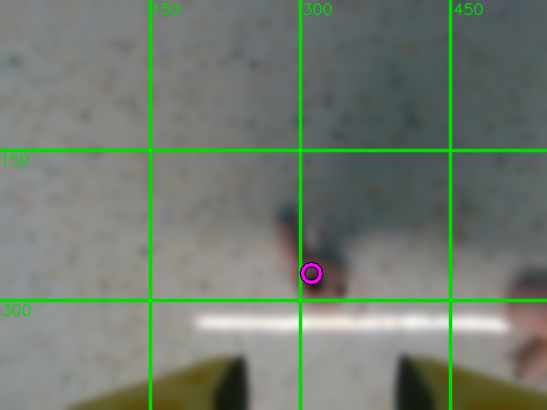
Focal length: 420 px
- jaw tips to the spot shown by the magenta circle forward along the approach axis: 1.7 inches.
